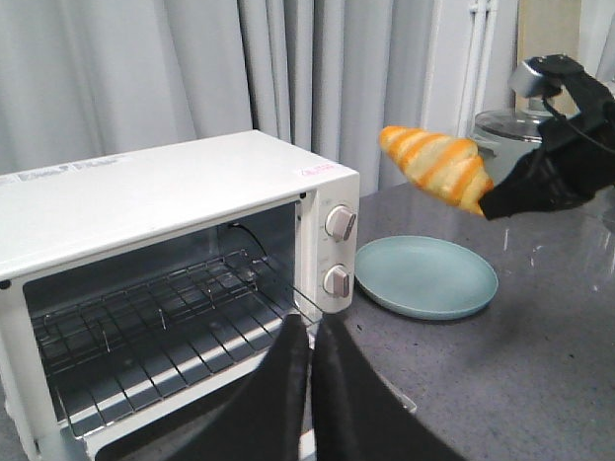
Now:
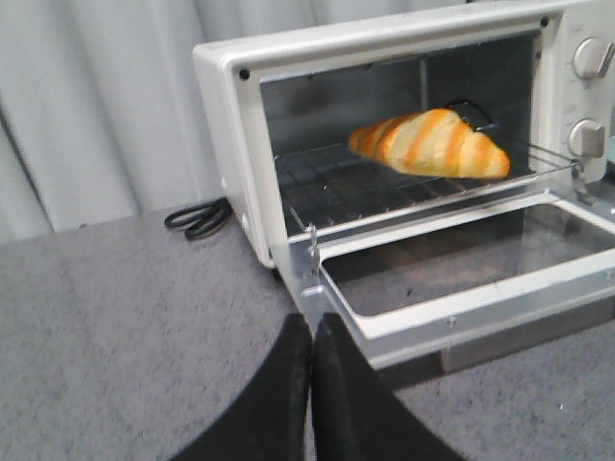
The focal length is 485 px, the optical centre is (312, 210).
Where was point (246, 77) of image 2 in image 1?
[7, 285]
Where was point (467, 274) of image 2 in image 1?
hidden
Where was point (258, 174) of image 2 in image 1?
[19, 373]
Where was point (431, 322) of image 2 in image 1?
out of view
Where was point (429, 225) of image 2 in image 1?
[206, 382]
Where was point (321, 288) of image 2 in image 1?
out of view
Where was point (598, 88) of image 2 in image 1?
[345, 241]
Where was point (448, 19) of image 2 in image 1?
[219, 208]
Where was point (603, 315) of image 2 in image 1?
out of view
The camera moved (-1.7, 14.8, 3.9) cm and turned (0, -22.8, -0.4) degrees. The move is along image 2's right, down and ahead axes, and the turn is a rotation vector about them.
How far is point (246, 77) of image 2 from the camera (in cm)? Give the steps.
Match in image 1: (7, 285)
Lens distortion: small
With the camera's turn undone = (7, 285) rotated by (0, 22.8, 0.4) degrees = (232, 273)
Shift in y = 273 - 77 = 196 px
Pixels from centre = 273 - 210 = 63 px
Depth = (focal length · move down - pixels from centre · move ahead) / shift = (485 · 14.8 - 63 · 3.9) / 196 = (7178 - 245.7) / 196 = 6932.3 / 196 = 35.4 cm
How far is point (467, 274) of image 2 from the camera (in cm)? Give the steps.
Match in image 1: hidden, so can't triangulate
Depth ≈ 41.0 cm
